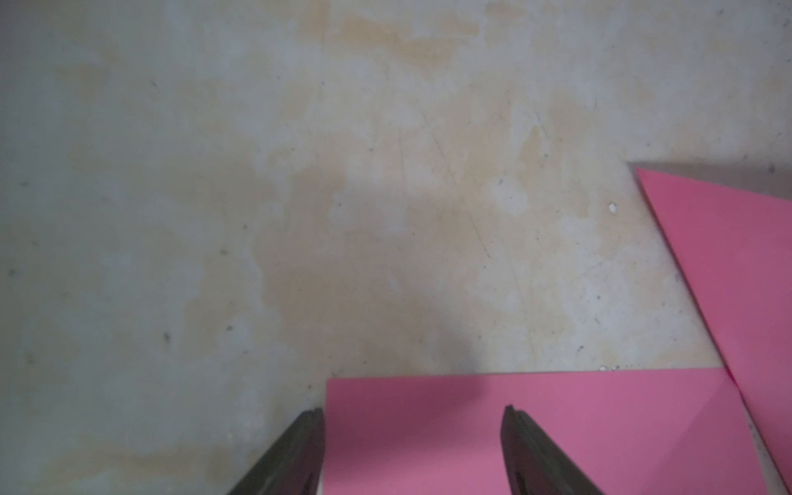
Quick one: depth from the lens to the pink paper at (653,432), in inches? Close to 4.7 inches.
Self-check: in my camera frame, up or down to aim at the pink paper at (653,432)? Nudge it down.
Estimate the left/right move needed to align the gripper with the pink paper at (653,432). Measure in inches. Around 4.3 inches right.
